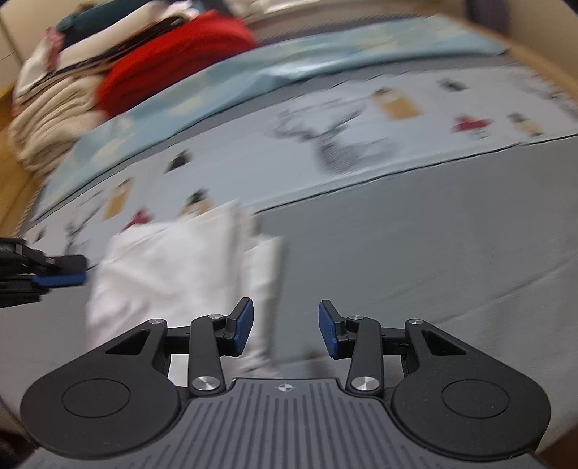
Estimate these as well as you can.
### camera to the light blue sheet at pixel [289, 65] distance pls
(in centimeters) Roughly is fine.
about 61 centimeters

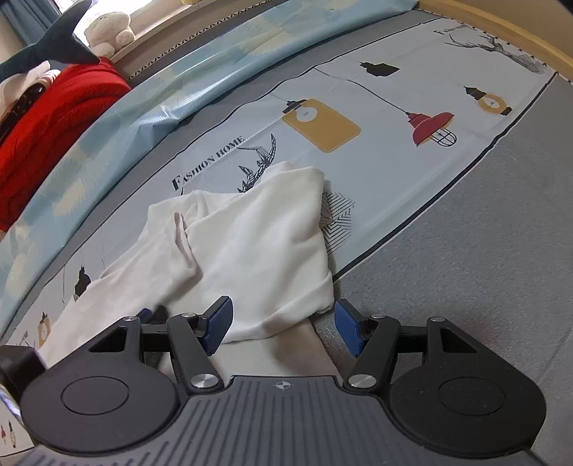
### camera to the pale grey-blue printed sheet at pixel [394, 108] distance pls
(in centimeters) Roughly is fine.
about 30 centimeters

